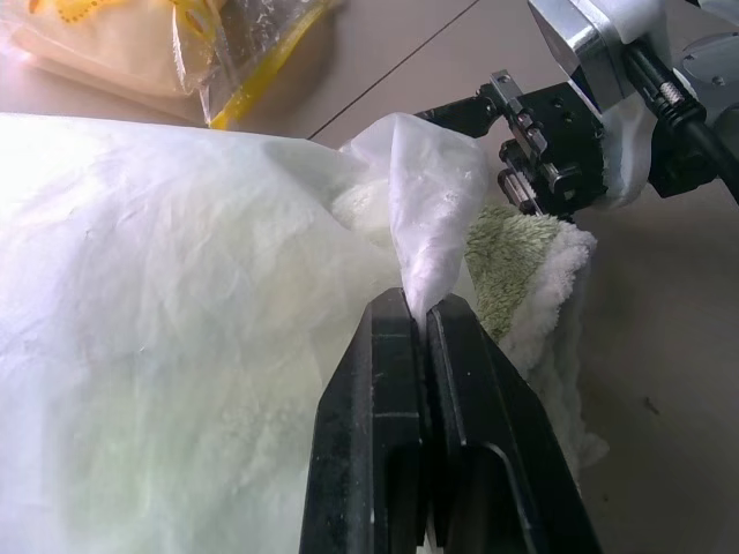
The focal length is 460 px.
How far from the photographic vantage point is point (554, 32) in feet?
0.459

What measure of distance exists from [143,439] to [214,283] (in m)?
0.035

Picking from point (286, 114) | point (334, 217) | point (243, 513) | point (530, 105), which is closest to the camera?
point (243, 513)

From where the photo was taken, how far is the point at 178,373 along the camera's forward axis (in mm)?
90

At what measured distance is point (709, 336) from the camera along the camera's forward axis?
0.237 m

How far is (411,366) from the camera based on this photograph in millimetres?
68

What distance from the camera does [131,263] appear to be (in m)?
0.100

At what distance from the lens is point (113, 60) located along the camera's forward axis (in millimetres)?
271

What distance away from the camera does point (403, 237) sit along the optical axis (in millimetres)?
96

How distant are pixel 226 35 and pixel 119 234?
0.247 meters

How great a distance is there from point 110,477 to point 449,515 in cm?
6.0

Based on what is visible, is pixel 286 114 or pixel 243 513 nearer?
pixel 243 513

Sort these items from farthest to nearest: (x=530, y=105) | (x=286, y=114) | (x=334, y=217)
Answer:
(x=286, y=114), (x=530, y=105), (x=334, y=217)

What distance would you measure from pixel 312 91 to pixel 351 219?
0.203 meters

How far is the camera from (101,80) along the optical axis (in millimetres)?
288

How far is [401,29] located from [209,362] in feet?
1.138

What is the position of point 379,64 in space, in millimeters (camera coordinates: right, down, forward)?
(6, -155, 326)

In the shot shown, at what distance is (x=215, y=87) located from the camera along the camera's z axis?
0.917 ft

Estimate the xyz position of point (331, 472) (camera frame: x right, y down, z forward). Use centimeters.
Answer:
(-0.5, 2.5, 5.7)

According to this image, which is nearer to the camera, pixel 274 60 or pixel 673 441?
pixel 673 441

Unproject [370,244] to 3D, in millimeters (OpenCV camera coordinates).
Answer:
(0, -9, 117)
